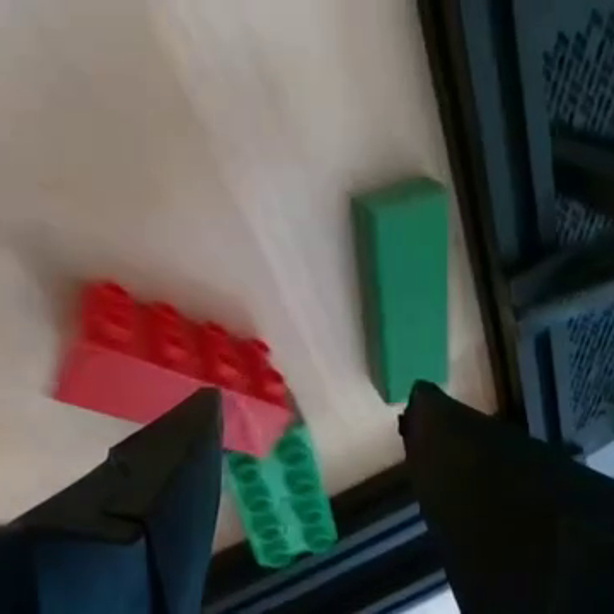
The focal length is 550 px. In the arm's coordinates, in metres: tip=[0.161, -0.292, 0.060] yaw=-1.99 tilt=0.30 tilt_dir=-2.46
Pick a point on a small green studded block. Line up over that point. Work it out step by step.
Small green studded block: at (282, 492)
Spot straight below the gripper: (236, 272)
Offset right in the image ~ 0.011 m
Offset up in the image ~ -0.077 m
Image right, in the arm's axes = (cos(yaw), sin(yaw)) = (cos(-1.99), sin(-1.99)) = (-0.407, -0.913)
Image up, in the arm's axes = (-sin(yaw), cos(yaw)) = (0.913, -0.407)
Move = offset right * image right + offset up * image up = 0.011 * (-0.407, -0.913) + (-0.077) * (0.913, -0.407) = (-0.075, 0.021) m
Goal = tip + move = (0.161, -0.292) + (-0.075, 0.021) = (0.086, -0.271) m
Length of the move = sqrt((-0.075)**2 + 0.021**2) = 0.078 m
Lined up to begin with (within 0.02 m)? 0.078 >= 0.02, so no
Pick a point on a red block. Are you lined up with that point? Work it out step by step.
Red block: at (164, 357)
Spot straight below the gripper: (236, 272)
Offset right in the image ~ -0.025 m
Offset up in the image ~ -0.009 m
Image right, in the arm's axes = (cos(yaw), sin(yaw)) = (cos(-1.99), sin(-1.99)) = (-0.407, -0.913)
Image up, in the arm's axes = (-sin(yaw), cos(yaw)) = (0.913, -0.407)
Move = offset right * image right + offset up * image up = -0.025 * (-0.407, -0.913) + (-0.009) * (0.913, -0.407) = (0.002, 0.026) m
Goal = tip + move = (0.161, -0.292) + (0.002, 0.026) = (0.163, -0.266) m
Length of the move = sqrt(0.002**2 + 0.026**2) = 0.026 m
Lined up (within 0.02 m)? 0.026 >= 0.02, so no
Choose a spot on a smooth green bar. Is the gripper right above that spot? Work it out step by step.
Smooth green bar: at (405, 285)
Spot straight below the gripper: (236, 272)
Offset right in the image ~ 0.048 m
Offset up in the image ~ -0.004 m
Image right, in the arm's axes = (cos(yaw), sin(yaw)) = (cos(-1.99), sin(-1.99)) = (-0.407, -0.913)
Image up, in the arm's axes = (-sin(yaw), cos(yaw)) = (0.913, -0.407)
Move = offset right * image right + offset up * image up = 0.048 * (-0.407, -0.913) + (-0.004) * (0.913, -0.407) = (-0.023, -0.042) m
Goal = tip + move = (0.161, -0.292) + (-0.023, -0.042) = (0.138, -0.334) m
Length of the move = sqrt((-0.023)**2 + (-0.042)**2) = 0.048 m
Lined up (within 0.02 m)? 0.048 >= 0.02, so no
